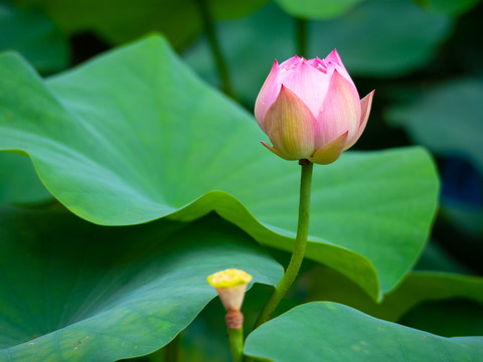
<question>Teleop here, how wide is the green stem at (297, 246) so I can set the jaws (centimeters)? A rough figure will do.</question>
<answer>1</answer>
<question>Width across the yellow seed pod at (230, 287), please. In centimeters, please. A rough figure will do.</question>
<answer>3</answer>
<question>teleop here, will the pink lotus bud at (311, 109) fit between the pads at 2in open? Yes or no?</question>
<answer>no</answer>
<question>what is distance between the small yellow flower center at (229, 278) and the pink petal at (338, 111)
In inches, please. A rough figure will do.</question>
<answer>6</answer>
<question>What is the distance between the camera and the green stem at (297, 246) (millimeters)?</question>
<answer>742</answer>
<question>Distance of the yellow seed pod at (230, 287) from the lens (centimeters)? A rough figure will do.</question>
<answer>65</answer>
